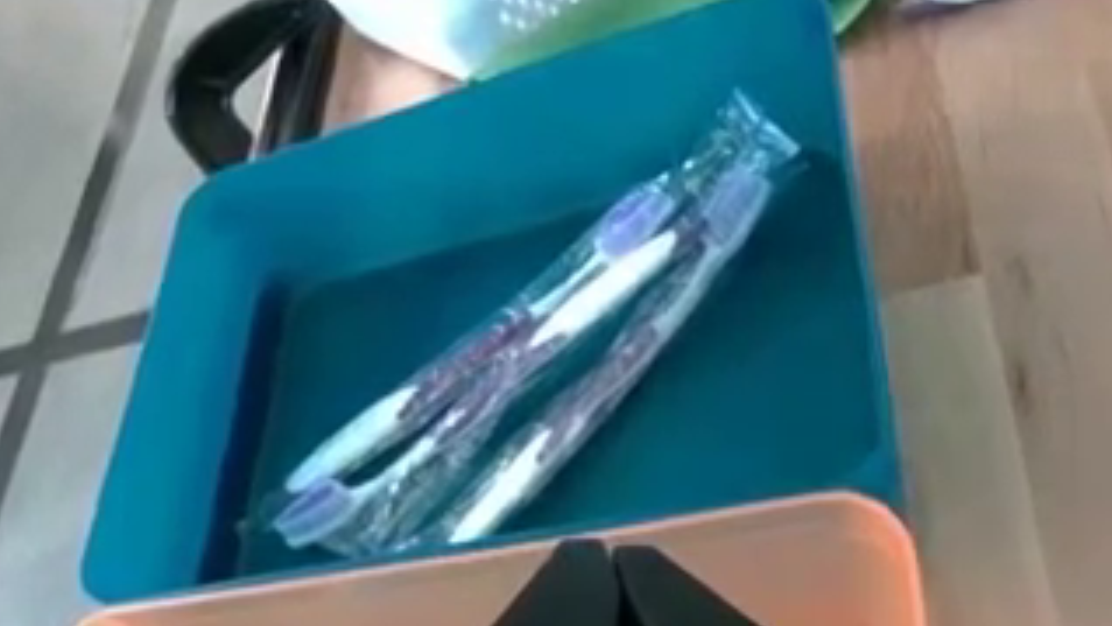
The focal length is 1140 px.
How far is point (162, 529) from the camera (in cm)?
39.7
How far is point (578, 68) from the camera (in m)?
0.388
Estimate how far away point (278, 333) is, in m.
0.477
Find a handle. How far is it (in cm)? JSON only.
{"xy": [281, 26], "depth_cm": 57.4}
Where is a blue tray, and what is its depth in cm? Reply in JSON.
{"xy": [361, 239], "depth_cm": 46.3}
